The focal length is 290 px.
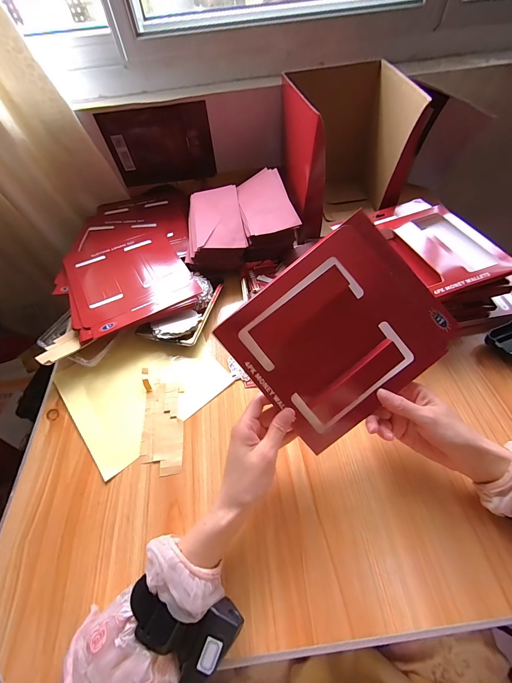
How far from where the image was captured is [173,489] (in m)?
0.374

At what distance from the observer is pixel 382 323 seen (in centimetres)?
33.8

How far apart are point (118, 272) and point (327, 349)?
44.0cm

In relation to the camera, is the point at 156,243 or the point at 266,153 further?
the point at 266,153

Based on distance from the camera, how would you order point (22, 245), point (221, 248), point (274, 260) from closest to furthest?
point (221, 248)
point (274, 260)
point (22, 245)

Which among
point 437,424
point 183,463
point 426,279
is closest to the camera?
point 437,424

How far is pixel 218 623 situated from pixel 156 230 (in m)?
0.669

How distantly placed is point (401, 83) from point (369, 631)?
0.787m

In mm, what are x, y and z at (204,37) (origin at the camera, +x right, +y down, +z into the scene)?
(-104, -619, 587)

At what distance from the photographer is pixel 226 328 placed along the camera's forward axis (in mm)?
322

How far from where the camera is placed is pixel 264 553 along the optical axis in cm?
32.8

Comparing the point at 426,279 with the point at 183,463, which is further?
the point at 426,279

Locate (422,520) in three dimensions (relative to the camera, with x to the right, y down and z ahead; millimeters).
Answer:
(195, 209, 338)

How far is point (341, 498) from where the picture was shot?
355 millimetres

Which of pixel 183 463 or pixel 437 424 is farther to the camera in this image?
pixel 183 463

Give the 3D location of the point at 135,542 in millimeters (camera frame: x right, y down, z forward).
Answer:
(-143, 240, 343)

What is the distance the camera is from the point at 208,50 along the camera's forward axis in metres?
0.602

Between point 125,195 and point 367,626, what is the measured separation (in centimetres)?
90.9

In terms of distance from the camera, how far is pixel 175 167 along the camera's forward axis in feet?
2.304

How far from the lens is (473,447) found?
30.8 cm

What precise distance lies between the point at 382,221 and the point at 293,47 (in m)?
0.431

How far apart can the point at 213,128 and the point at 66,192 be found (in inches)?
14.72

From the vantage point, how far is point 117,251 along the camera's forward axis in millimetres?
606
